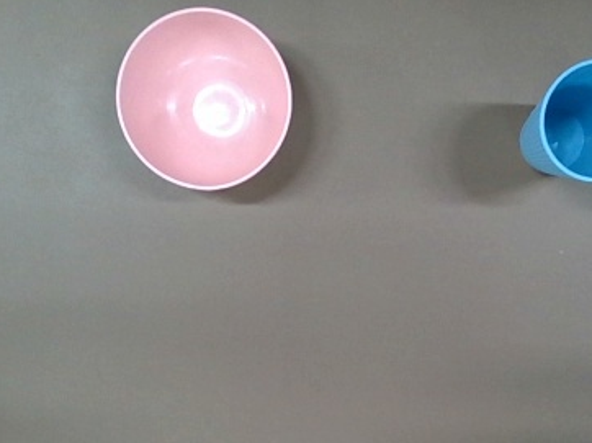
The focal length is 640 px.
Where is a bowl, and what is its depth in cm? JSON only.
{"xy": [203, 79], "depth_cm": 52.3}
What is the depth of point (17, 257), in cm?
55.9
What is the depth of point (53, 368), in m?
0.573
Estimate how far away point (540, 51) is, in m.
0.530
